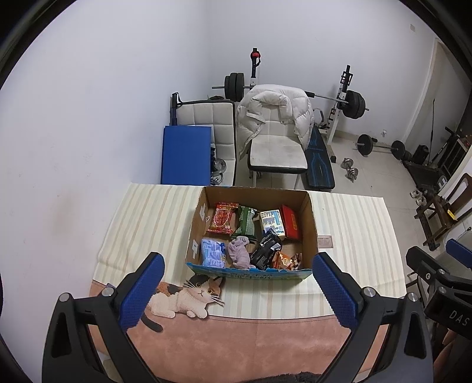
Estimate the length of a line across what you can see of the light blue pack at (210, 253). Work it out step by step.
True span ≈ 6.7 cm
Opposite edges: (201, 253), (225, 253)
Apparent span = 225 - 201 = 24 px
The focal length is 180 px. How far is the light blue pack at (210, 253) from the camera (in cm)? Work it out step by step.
Depth = focal length * true span / apparent span = 180 * 6.7 / 24 = 50.2 cm
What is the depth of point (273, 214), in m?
0.53
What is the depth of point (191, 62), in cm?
102.2
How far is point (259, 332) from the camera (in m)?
0.37
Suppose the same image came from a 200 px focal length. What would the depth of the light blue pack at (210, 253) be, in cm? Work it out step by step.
Depth = focal length * true span / apparent span = 200 * 6.7 / 24 = 55.8 cm
